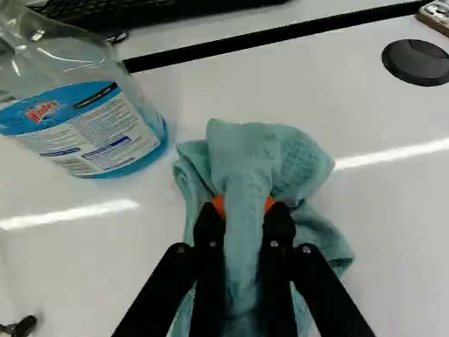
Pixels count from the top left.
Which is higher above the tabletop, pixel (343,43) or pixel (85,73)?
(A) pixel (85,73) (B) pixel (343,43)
(A) pixel (85,73)
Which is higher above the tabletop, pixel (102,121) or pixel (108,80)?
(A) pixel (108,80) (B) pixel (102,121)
(A) pixel (108,80)
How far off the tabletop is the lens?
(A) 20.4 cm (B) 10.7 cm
(A) 20.4 cm
